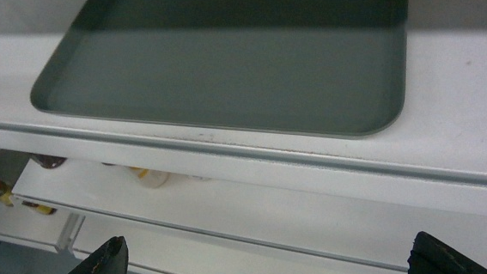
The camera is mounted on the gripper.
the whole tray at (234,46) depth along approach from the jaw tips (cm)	27.7
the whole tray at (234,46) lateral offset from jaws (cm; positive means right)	-1.1
